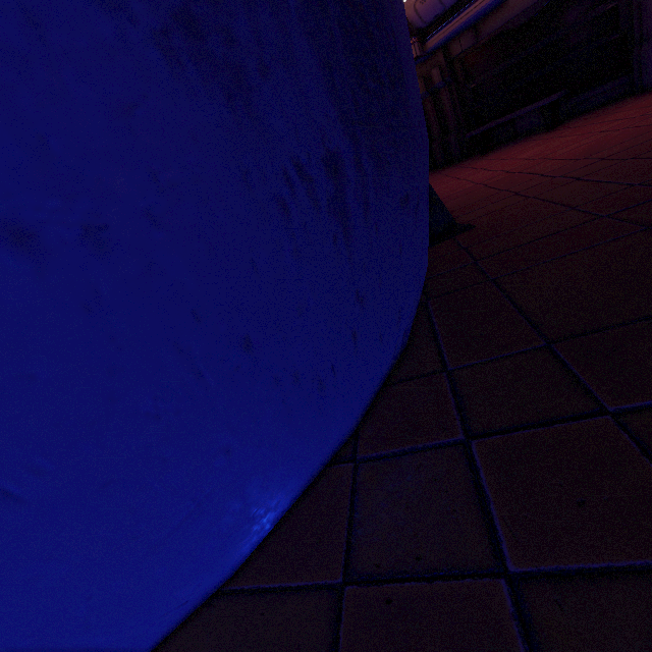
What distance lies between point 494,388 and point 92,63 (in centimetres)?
152

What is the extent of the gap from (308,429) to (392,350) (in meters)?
0.69

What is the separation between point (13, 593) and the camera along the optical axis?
640 mm

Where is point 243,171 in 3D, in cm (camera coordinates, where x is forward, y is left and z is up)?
(74, 19, 35)

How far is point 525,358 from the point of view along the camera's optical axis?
1.43 meters

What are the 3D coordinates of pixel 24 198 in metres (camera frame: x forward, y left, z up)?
(0.50, 0.47, 0.20)

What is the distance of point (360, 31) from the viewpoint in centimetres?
108

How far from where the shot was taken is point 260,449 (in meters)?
0.98

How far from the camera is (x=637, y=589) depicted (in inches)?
27.2

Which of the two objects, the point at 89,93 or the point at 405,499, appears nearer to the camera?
the point at 89,93

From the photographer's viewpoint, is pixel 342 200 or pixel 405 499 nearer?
pixel 342 200

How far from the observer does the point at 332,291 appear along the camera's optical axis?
1.04 metres

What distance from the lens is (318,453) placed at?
49.5 inches

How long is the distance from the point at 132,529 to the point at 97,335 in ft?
1.57

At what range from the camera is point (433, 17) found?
8.23 m

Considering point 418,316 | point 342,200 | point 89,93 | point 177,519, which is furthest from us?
point 418,316

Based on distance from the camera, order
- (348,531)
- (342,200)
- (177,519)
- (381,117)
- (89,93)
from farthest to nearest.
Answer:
(381,117), (348,531), (342,200), (177,519), (89,93)

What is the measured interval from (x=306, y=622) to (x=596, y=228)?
2739 millimetres

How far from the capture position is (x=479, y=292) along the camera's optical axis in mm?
2127

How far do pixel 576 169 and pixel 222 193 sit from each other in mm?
4518

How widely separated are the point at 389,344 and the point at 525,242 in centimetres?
173

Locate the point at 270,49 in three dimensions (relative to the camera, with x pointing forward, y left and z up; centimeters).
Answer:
(76, 13, 65)

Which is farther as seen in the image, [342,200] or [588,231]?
[588,231]
